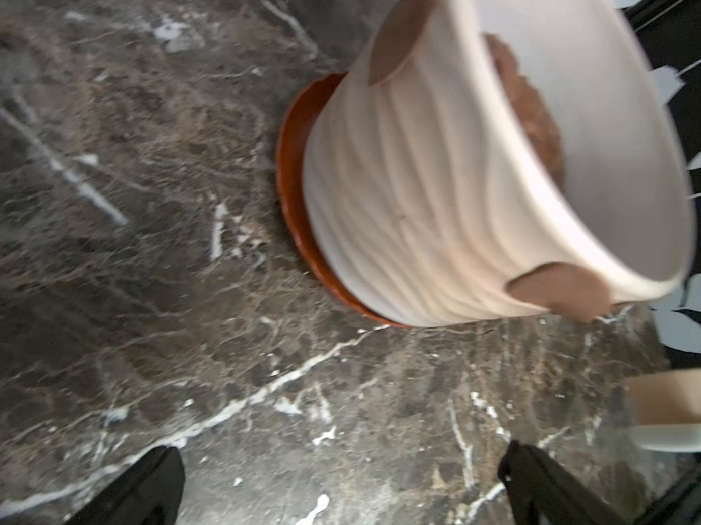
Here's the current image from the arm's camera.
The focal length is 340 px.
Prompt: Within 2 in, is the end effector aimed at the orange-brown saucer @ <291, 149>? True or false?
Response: False

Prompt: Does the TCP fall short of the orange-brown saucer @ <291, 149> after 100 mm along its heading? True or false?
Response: True

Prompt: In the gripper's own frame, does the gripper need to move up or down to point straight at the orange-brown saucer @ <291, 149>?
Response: Up

